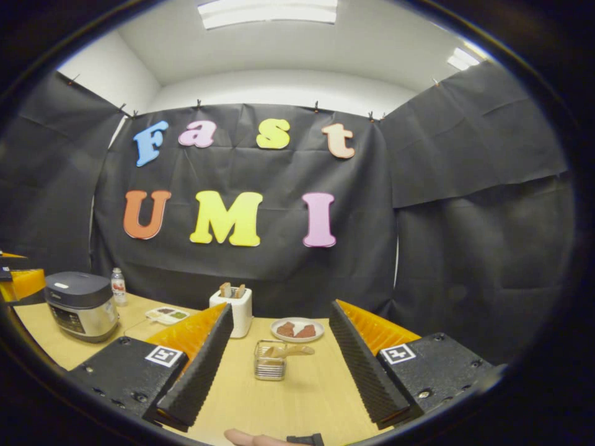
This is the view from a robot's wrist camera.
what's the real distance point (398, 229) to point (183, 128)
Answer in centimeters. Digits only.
148.5
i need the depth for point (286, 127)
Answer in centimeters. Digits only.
113.5
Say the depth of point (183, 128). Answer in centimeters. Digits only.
101.7
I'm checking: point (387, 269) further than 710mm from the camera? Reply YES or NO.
YES
